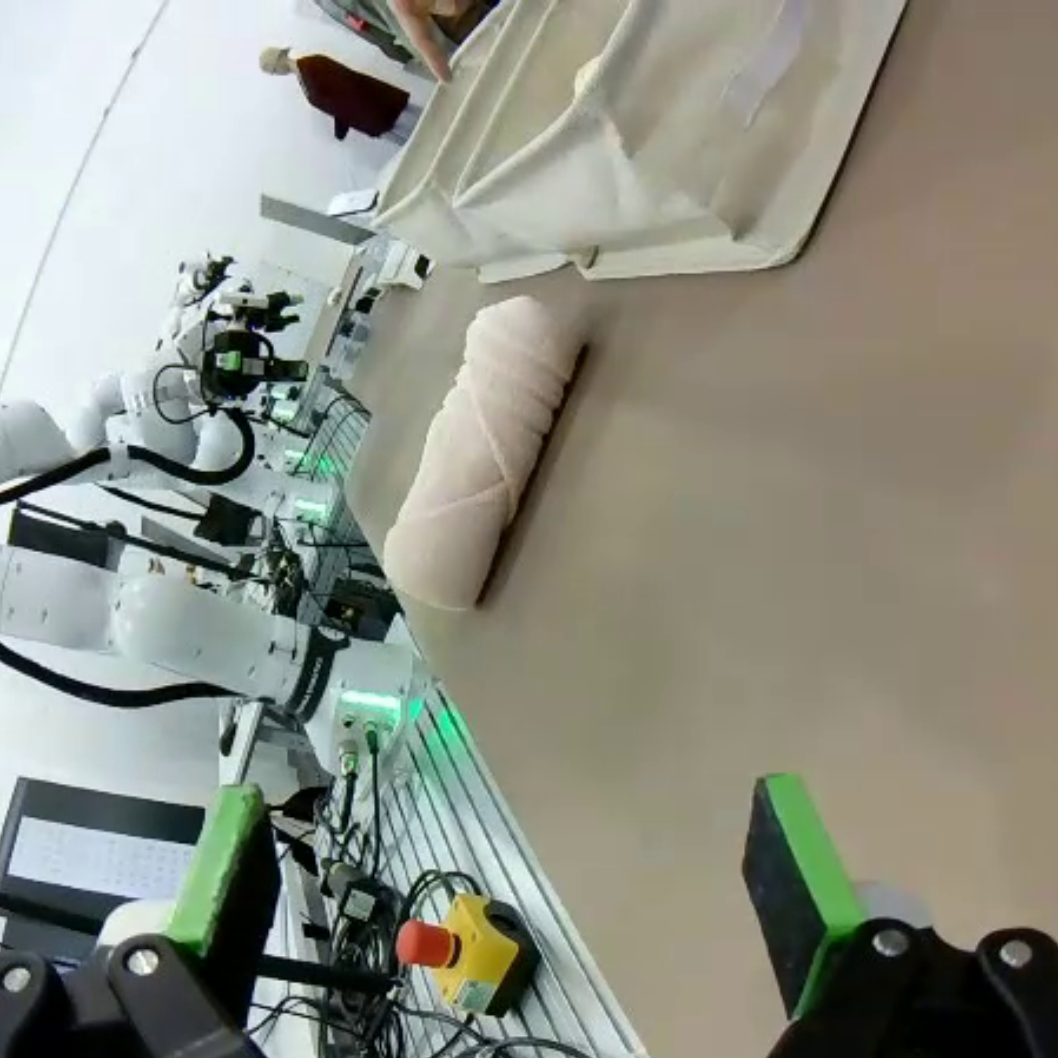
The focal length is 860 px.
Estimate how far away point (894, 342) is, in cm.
31.0
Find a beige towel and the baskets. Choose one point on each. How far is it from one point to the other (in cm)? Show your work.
Beige towel: pixel (486, 451), depth: about 55.5 cm
Baskets: pixel (665, 133), depth: about 34.0 cm
Gap across the image: about 14.3 cm
Depth gap = 55.5 - 34.0 = 21.5 cm
Distance = sqrt(gap across the image^2 + depth gap^2) = sqrt(14.3^2 + 21.5^2) = 25.8 cm
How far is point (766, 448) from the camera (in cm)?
36.6
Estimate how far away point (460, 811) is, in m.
0.869
